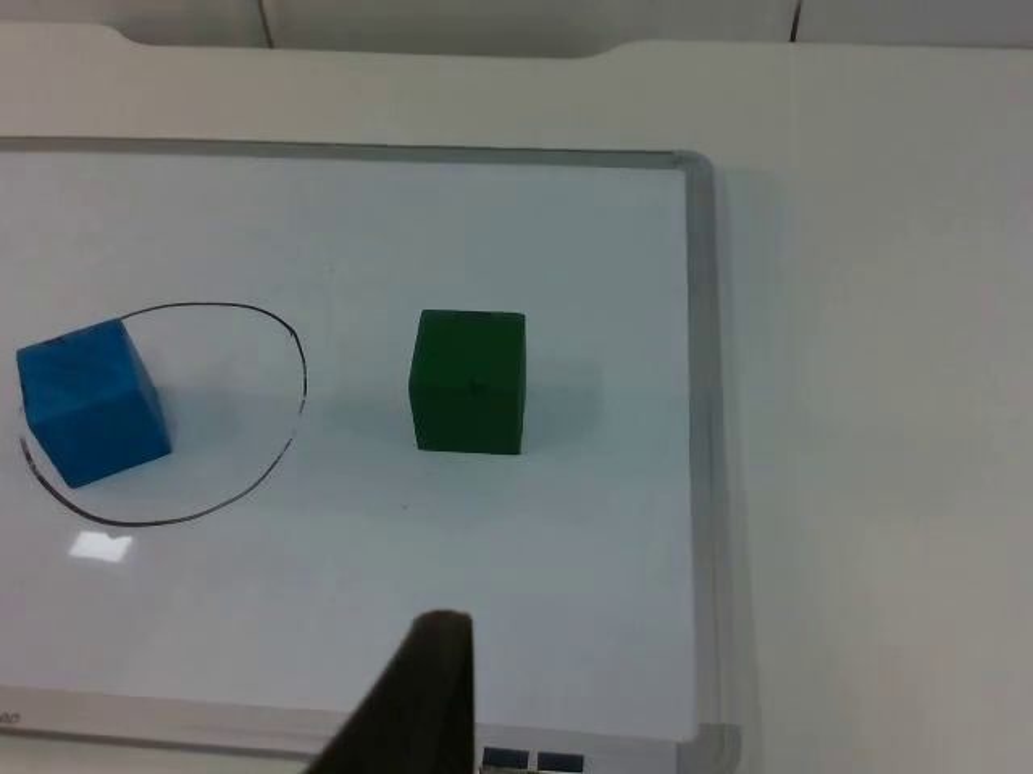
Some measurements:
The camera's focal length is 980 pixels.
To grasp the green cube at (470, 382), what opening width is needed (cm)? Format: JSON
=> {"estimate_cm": 5.1}
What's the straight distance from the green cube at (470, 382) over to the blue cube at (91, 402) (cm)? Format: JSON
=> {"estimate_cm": 16.4}
